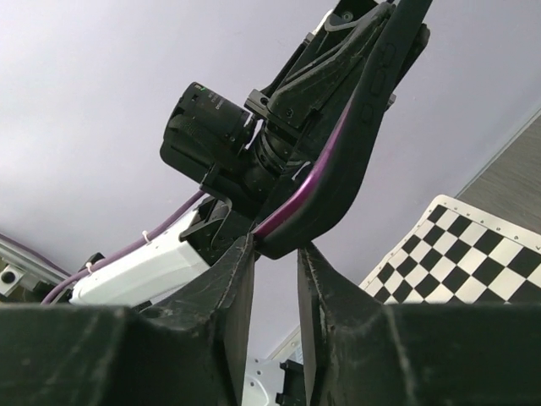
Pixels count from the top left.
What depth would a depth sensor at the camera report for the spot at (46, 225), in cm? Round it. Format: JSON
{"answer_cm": 74}
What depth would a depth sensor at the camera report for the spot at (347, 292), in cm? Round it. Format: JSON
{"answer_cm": 9}
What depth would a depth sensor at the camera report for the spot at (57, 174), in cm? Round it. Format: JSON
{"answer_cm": 71}
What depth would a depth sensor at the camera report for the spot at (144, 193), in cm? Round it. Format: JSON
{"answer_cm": 72}
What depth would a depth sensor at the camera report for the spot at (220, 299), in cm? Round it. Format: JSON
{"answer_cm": 8}
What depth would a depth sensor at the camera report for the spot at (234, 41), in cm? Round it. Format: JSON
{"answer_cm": 63}
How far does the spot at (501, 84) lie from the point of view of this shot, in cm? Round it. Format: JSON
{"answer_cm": 67}
